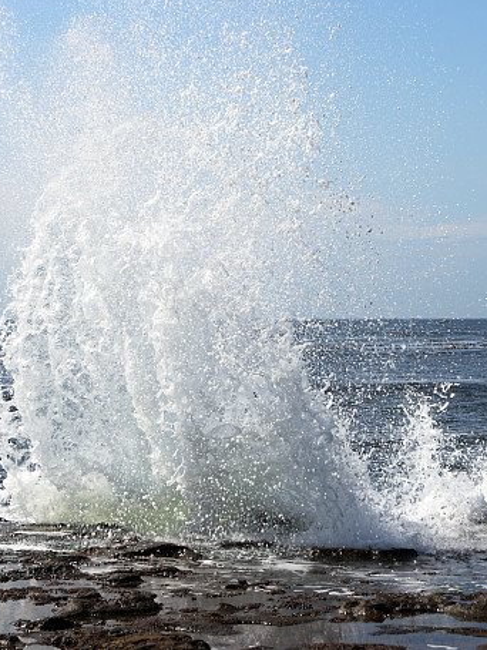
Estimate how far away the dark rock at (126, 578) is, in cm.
906.6
